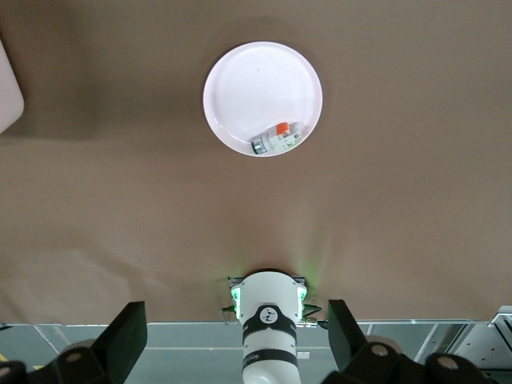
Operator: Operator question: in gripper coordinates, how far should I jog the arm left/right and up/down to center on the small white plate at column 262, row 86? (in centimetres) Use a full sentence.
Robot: To line the gripper up with the small white plate at column 262, row 86 in its own frame, it should move 2.1 cm right and 18.8 cm up.
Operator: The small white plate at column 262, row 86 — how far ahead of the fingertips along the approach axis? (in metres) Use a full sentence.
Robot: The forward distance from the fingertips along the approach axis to the small white plate at column 262, row 86 is 0.337 m.
